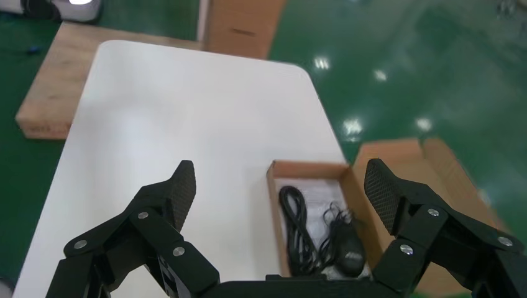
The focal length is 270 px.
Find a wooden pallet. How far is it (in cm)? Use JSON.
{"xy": [48, 108], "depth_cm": 113.6}
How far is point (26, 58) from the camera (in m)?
1.402
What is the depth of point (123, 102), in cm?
54.6
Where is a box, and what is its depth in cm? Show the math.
Location: (242, 24)
Edge pixels: (208, 20), (275, 29)
Apparent size = sqrt((275 - 208)^2 + (29 - 20)^2) = 68 px
True size ≈ 27.4 cm
Distance = focal length * true size / apparent size = 270 * 27.4 / 68 = 108.8 cm
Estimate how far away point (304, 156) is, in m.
0.559
